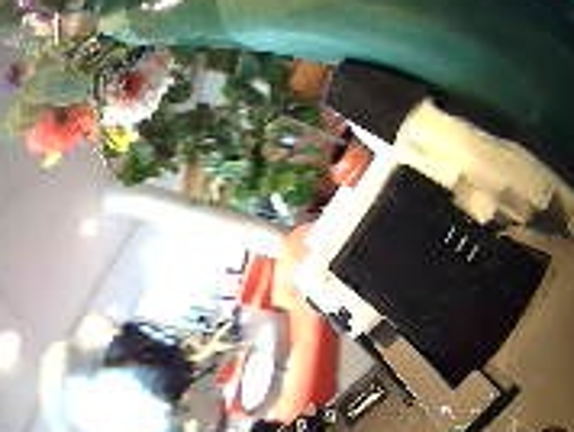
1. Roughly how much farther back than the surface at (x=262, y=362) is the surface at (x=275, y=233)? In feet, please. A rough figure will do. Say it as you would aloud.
four feet
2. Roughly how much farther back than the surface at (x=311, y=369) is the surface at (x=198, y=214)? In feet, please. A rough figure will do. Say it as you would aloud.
seven feet
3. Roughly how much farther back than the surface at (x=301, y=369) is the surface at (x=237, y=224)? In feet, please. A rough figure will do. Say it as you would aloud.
seven feet
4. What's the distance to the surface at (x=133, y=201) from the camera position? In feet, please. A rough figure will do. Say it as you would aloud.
nine feet
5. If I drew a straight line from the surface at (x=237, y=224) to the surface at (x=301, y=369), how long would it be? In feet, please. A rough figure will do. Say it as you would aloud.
eight feet
